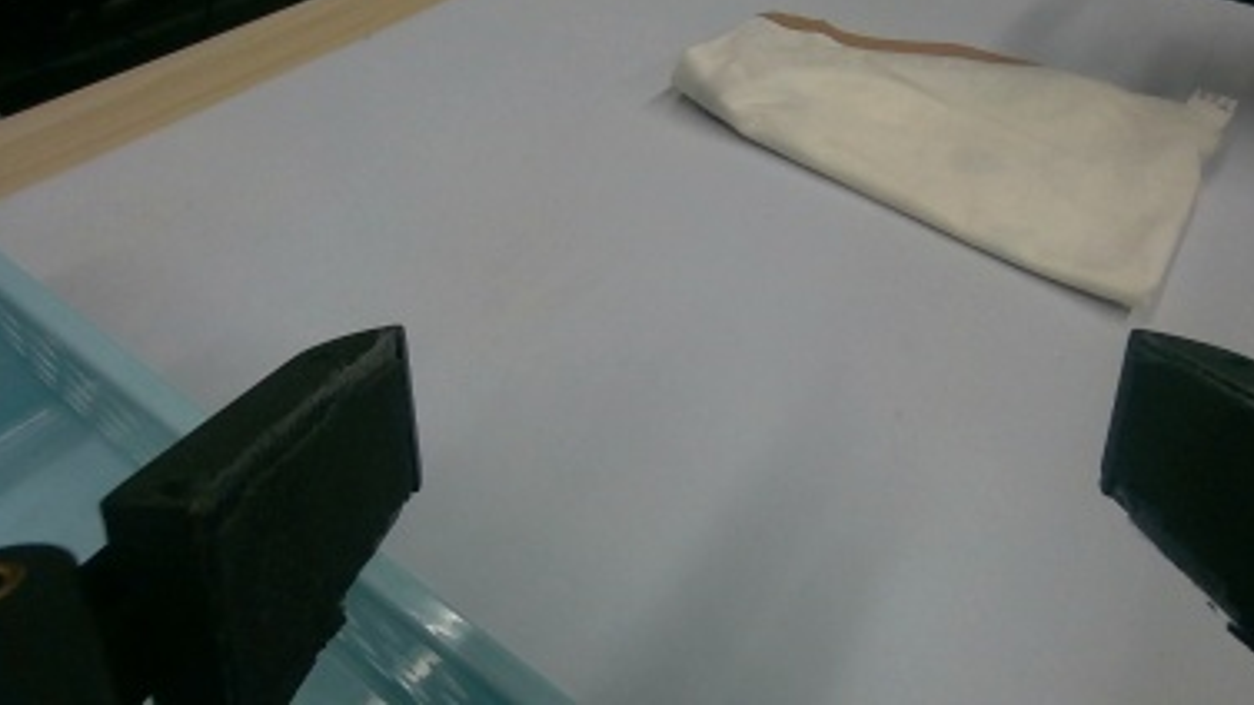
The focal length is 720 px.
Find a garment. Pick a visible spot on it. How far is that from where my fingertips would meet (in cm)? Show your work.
Where the fingertips would meet: at (756, 354), depth ≈ 11.4 cm
Garment: at (962, 141), depth ≈ 34.5 cm
Forward = object depth - fingertip depth = 34.5 - 11.4 = 23.1 cm
Right of the fingertips ≈ 11.8 cm
Down from the fingertips ≈ -8.7 cm
Distance = √(forward² + right² + down²) = √(23.1² + 11.8² + (-8.7)²) = 27.4 cm
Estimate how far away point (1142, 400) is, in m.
0.08
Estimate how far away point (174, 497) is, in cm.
5.4
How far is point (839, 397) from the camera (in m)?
0.25
